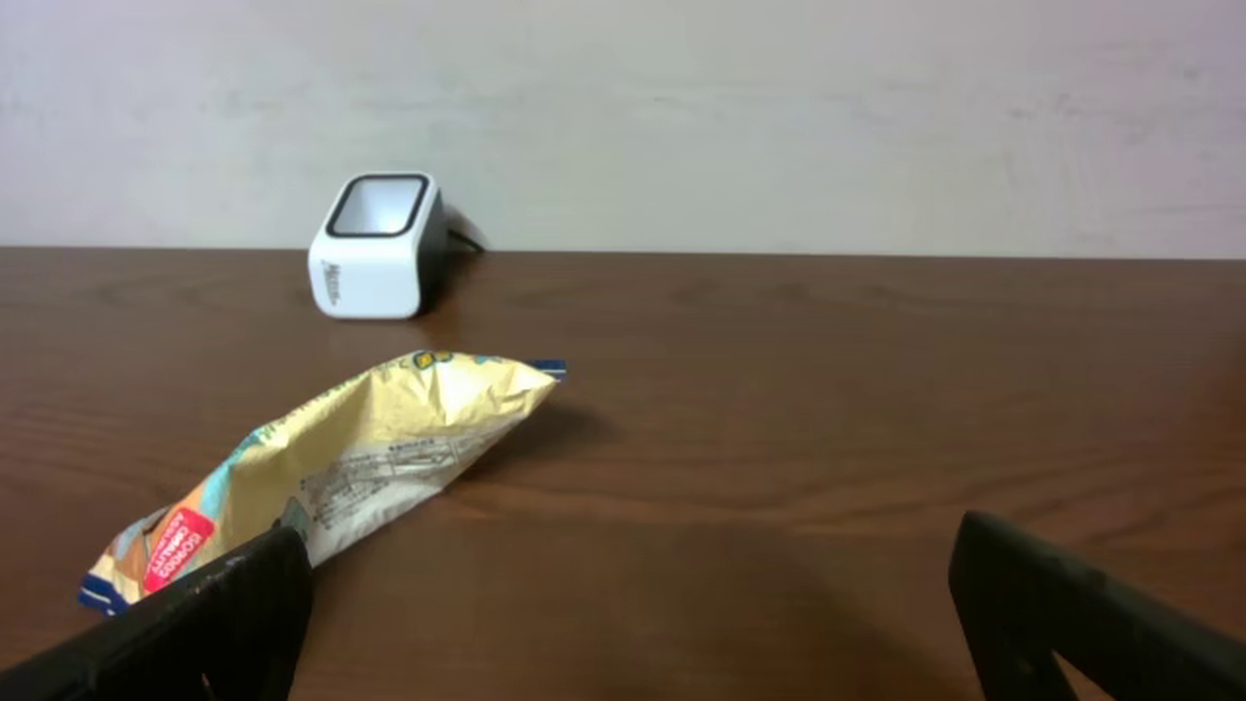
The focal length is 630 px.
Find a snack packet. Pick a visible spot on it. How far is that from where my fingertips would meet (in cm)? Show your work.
Where the fingertips would meet: at (616, 580), depth ≈ 9.5 cm
Snack packet: at (331, 470), depth ≈ 28.0 cm
Forward = object depth − fingertip depth = 28.0 − 9.5 = 18.5 cm
Right of the fingertips ≈ -12.7 cm
Down from the fingertips ≈ 2.0 cm
Total distance = √(forward² + right² + down²) = √(18.5² + (-12.7)² + 2.0²) = 22.5 cm
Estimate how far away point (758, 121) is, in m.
0.55
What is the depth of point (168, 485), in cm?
35.2
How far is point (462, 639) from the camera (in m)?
0.27
